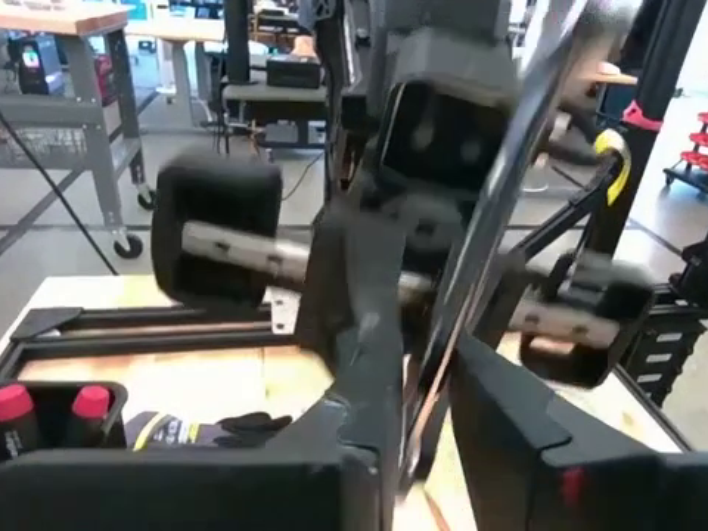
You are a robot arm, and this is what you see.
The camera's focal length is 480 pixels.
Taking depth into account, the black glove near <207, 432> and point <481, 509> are 0.4 m apart.
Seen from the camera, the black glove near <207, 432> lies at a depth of 0.5 m.
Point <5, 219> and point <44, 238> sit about 0.3 m from each other.
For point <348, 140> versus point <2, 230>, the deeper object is point <2, 230>.
